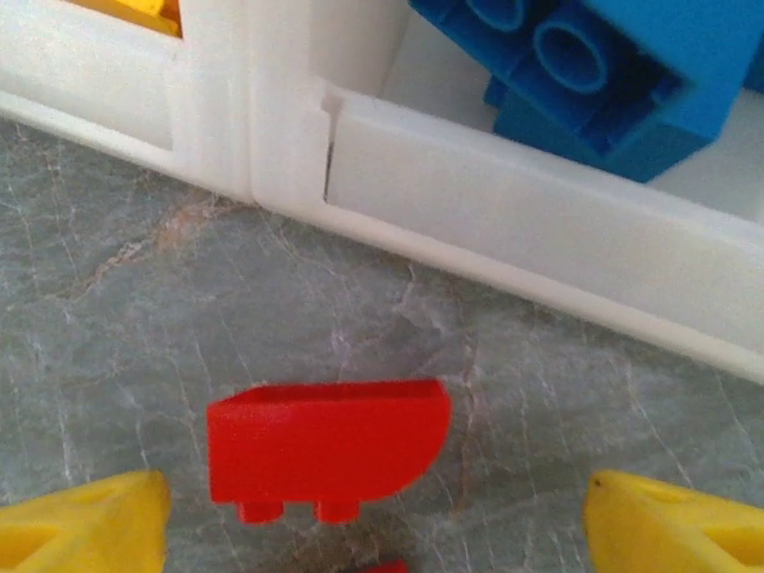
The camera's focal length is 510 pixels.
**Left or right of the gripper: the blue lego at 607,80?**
right

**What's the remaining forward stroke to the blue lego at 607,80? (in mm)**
15

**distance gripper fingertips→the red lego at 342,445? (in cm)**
1

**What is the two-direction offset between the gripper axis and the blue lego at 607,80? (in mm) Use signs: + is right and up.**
35, 70

